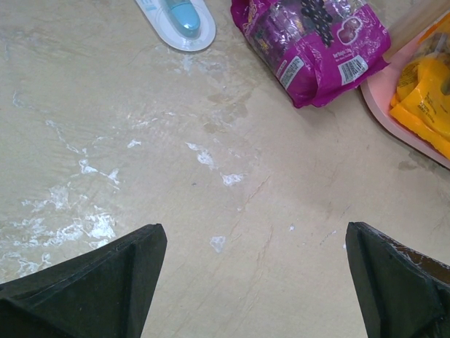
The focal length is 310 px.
TCP lateral offset to the magenta bag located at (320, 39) (centimetres; use signs: + is right) = 6.0
gripper lateral delta to the packet located at (442, 108) (centimetres; positive means right) = 21.7
